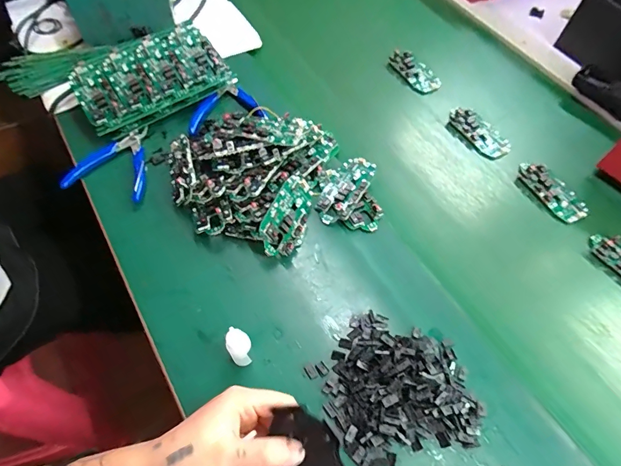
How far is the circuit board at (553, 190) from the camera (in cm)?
49.3
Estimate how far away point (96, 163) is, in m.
0.48
